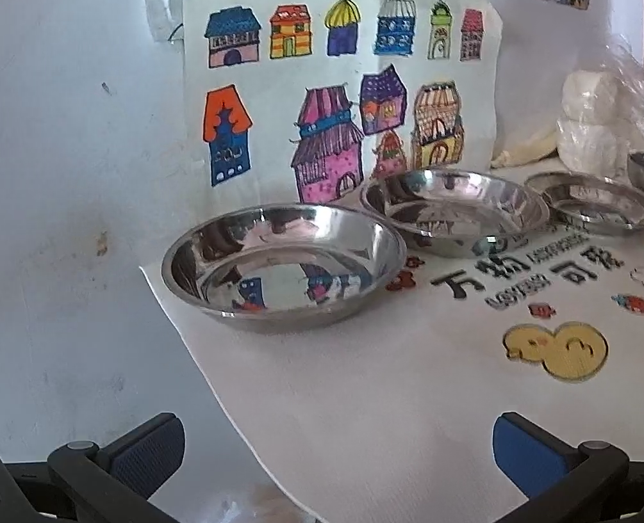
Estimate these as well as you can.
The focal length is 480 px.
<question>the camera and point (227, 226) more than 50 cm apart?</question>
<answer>No</answer>
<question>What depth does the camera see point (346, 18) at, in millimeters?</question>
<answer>392 mm</answer>
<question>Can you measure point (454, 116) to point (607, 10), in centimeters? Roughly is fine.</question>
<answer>43 cm</answer>
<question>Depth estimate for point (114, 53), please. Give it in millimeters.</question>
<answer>303 mm</answer>
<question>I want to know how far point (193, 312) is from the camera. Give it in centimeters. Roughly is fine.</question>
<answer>31 cm</answer>
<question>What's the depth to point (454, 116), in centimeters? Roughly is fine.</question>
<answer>51 cm</answer>
